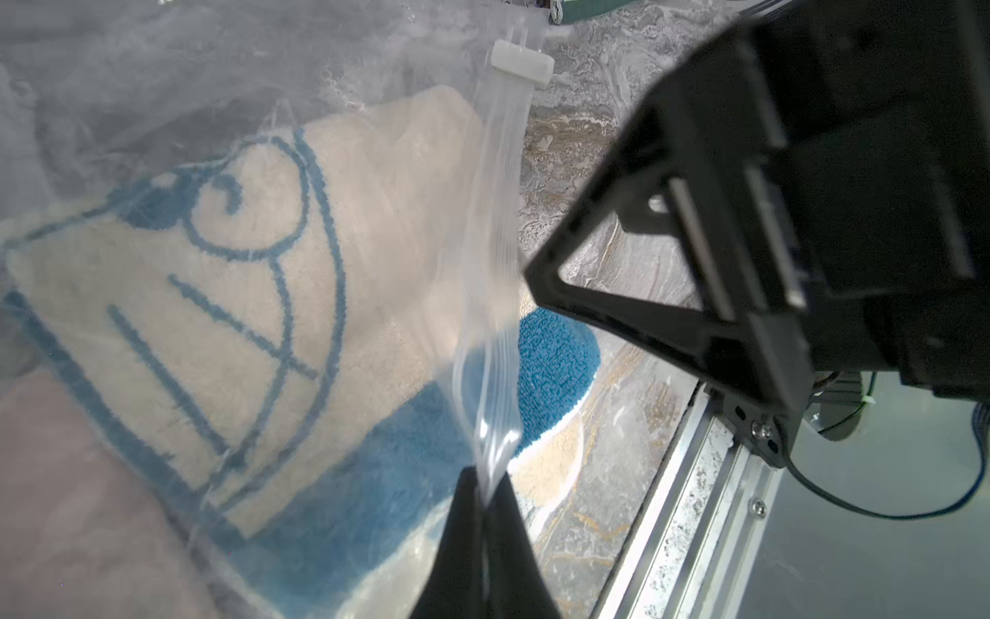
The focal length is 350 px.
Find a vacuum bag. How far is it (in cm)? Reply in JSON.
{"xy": [160, 79], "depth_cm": 18.0}
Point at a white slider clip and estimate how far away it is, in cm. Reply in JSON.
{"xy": [522, 63], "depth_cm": 25.2}
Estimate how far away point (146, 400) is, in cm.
14.9
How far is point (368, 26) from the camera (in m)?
0.221
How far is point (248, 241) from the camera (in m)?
0.171
